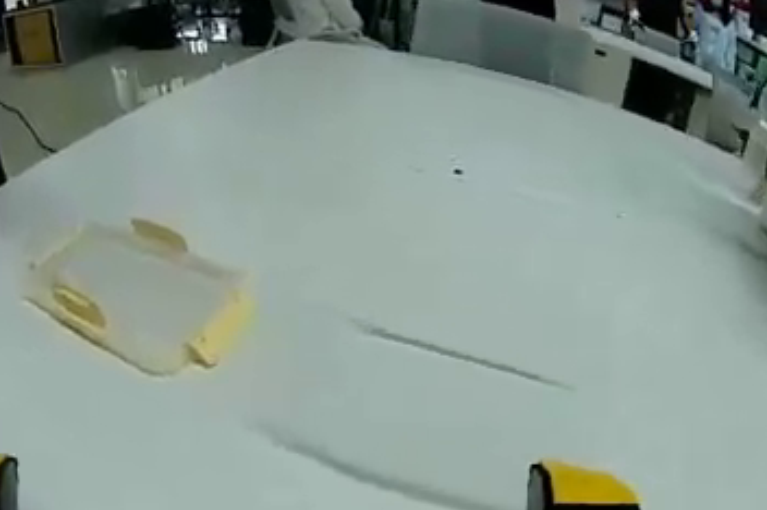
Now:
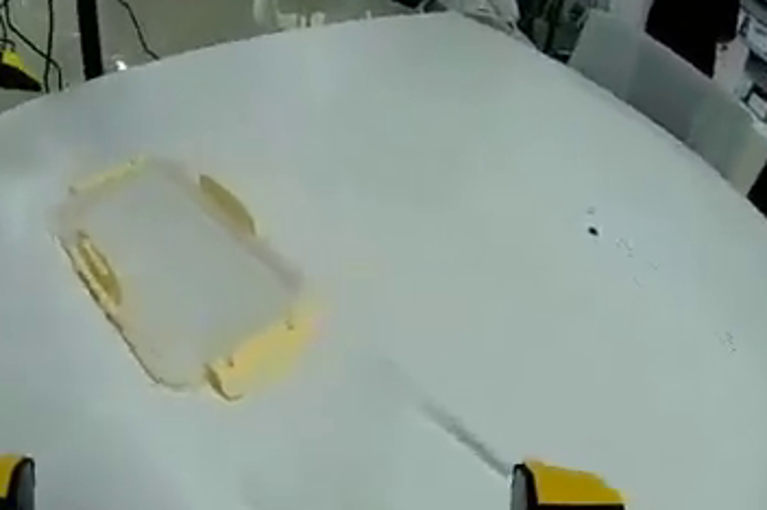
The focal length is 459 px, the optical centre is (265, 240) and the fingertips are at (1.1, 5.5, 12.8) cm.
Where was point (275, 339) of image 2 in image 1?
[230, 315]
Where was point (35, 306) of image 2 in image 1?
[34, 352]
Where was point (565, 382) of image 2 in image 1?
[475, 282]
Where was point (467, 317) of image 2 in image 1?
[375, 260]
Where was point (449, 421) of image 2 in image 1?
[388, 333]
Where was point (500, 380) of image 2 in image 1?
[418, 295]
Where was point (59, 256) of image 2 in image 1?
[38, 313]
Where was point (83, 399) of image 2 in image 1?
[95, 402]
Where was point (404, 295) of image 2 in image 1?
[319, 260]
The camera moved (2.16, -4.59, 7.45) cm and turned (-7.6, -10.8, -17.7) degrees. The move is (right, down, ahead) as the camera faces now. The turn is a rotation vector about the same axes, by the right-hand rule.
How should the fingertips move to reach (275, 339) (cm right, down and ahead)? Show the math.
Same point in image 1: (230, 315)
Lens distortion: small
Corrected for the turn = (230, 315) rotated by (7.6, 10.8, 17.7) degrees = (304, 253)
Disparity in y = 253 - 339 = -86 px
Pixels from centre = 253 - 240 = 13 px
Depth = (focal length * move down - pixels from centre * move ahead) / disparity = (459 * (-4.59) - 13 * 7.45) / (-86) = (-2106.81 - 96.85) / (-86) = -2203.66 / (-86) = 25.6 cm
Right of the camera = (x - centre x) * depth / focal length = (275 - 265) * 25.6 / 459 = 0.6 cm
Down from the camera = (y - centre y) * depth / focal length = (339 - 240) * 25.6 / 459 = 5.5 cm
From the fingertips = (right, down, depth) - fingertips = (0.6, 5.5, 25.6) - (1.1, 5.5, 12.8) = (-0.5, 0.0, 12.8) cm
Is that point where the fingertips would close? no
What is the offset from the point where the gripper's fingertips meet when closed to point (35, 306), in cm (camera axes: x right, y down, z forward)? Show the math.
Same point in image 1: (34, 352)
Lens distortion: too large to triangulate
Depth: about 26.2 cm
Right of the camera: about -14.5 cm
Down from the camera: about 4.1 cm
From the fingertips = (right, down, depth) - fingertips = (-14.5, 4.1, 26.2) - (1.1, 5.5, 12.8) = (-15.6, -1.4, 13.4) cm
Is that point where the fingertips would close? no
